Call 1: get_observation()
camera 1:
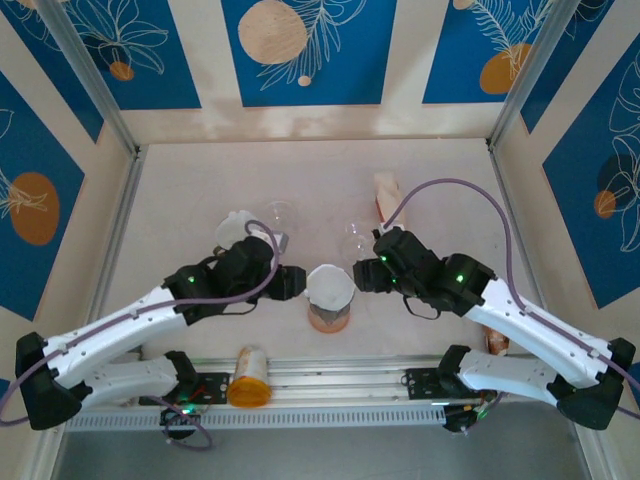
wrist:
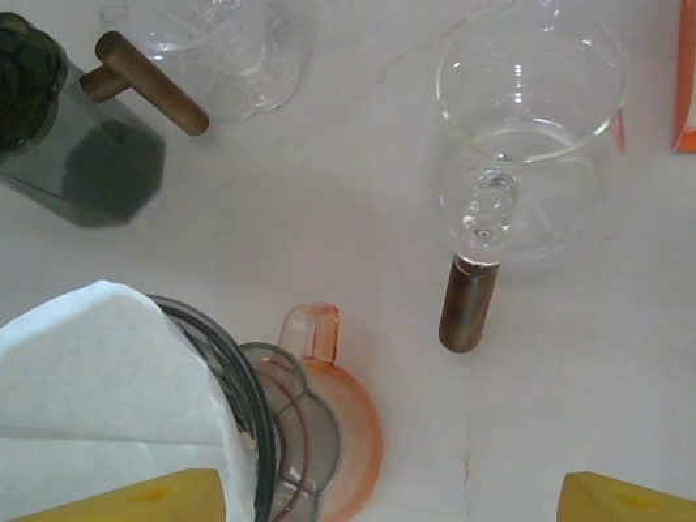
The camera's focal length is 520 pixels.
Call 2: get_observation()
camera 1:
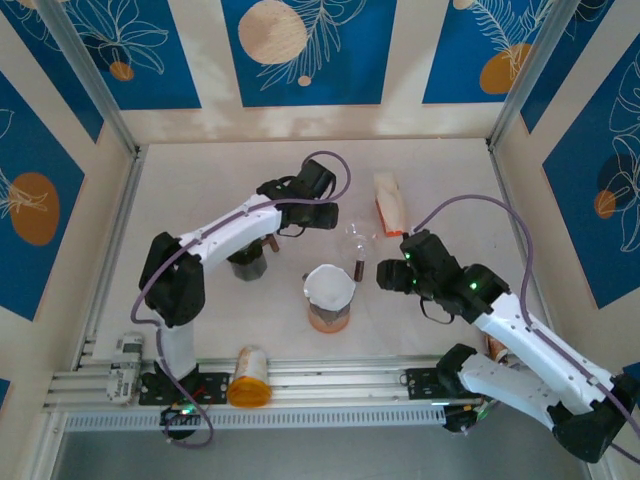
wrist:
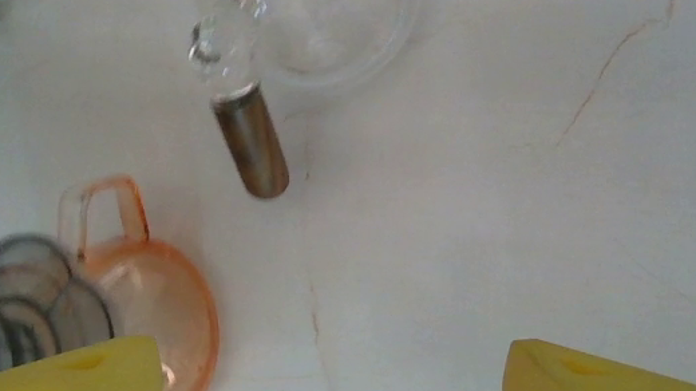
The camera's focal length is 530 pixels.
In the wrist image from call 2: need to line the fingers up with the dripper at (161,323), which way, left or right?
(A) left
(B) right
A
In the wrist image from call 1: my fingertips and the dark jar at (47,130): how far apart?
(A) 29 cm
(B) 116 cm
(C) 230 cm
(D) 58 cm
A
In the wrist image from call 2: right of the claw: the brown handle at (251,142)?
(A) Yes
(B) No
B
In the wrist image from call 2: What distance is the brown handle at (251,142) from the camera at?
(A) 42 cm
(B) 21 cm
B
